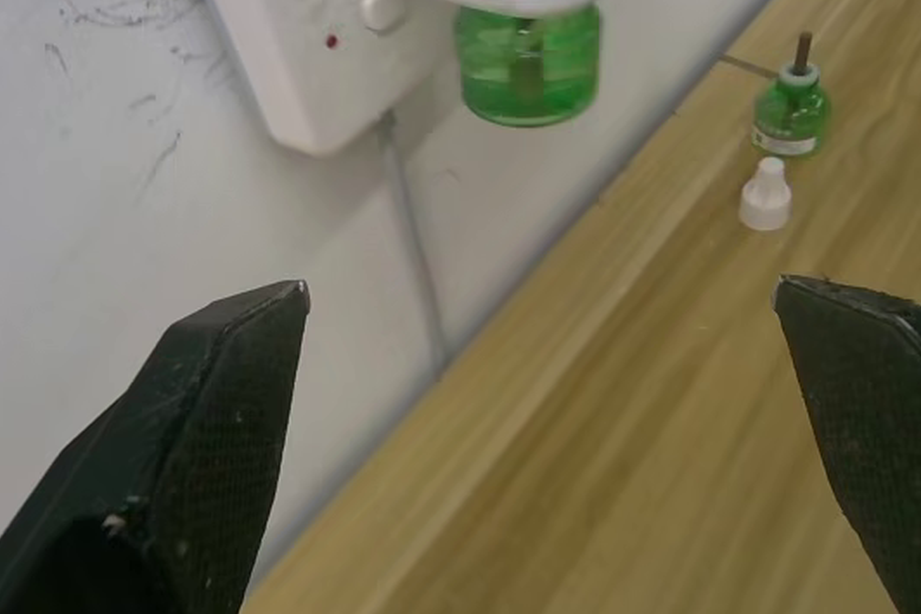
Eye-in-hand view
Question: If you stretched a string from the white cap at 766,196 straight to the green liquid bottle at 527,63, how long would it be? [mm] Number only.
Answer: 244

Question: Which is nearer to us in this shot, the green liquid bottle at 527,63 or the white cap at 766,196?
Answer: green liquid bottle

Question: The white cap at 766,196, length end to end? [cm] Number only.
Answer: 4.2

